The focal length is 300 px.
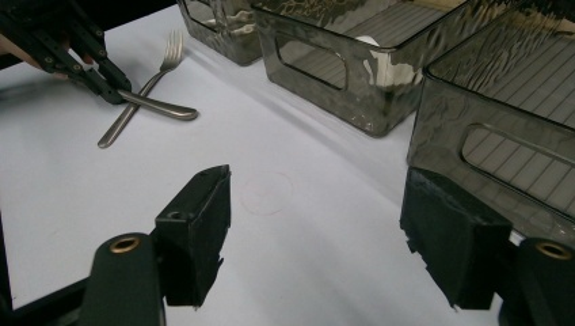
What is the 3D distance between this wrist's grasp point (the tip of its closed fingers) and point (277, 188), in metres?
0.108

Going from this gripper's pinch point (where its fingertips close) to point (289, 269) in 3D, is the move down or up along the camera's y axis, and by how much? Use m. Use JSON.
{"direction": "down", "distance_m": 0.057}

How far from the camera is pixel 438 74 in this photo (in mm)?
174

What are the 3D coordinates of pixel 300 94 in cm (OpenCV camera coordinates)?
(1.3, -6.6, 28.4)

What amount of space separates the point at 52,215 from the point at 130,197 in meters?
0.064

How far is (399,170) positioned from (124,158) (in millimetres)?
236

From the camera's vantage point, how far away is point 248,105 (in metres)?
0.293

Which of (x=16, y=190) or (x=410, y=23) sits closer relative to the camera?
(x=16, y=190)

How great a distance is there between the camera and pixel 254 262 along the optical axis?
0.600ft

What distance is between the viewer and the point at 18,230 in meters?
0.229

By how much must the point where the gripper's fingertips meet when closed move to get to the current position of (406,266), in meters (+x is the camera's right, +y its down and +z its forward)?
(0.059, 0.052, 0.054)

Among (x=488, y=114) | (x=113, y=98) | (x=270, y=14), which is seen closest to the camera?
(x=488, y=114)

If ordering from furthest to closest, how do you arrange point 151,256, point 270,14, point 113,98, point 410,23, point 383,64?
point 410,23, point 113,98, point 270,14, point 383,64, point 151,256

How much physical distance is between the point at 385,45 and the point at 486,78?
123mm

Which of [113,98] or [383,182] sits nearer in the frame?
[383,182]

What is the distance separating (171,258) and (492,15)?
31.9cm

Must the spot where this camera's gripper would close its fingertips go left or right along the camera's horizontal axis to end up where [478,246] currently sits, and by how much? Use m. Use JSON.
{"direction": "right", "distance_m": 0.034}

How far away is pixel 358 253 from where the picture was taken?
0.177 m

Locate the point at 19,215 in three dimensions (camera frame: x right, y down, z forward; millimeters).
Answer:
(-218, 43, 239)

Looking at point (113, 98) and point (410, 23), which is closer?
point (113, 98)

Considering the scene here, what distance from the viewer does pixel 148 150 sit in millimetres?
270

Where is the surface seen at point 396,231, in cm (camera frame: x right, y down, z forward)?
(6.8, 4.2, 18.2)

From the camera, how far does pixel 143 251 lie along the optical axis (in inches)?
2.49

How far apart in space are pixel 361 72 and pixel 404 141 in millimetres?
66

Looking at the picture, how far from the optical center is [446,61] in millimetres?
173

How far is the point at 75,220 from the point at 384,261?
0.746 ft

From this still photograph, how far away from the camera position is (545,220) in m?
0.151
